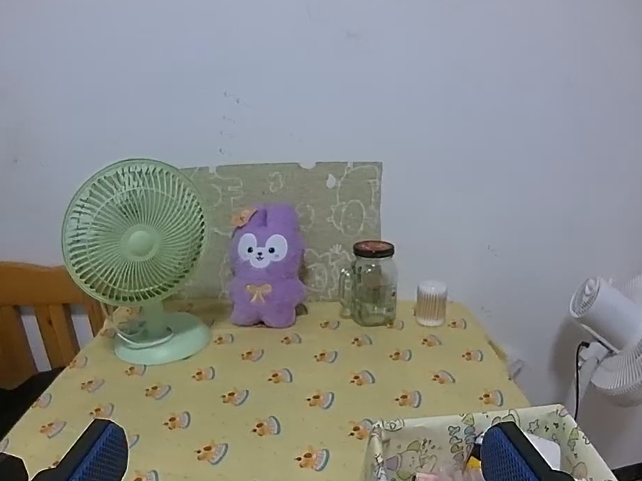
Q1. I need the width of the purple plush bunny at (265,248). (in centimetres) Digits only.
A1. 12.3

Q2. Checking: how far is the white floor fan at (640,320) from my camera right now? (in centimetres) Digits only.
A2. 64.8

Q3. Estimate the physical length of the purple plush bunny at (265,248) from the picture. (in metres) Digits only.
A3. 0.220

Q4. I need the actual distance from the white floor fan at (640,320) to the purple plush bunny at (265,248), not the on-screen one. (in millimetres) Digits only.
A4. 744

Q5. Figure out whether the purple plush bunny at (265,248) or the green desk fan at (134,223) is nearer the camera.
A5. green desk fan

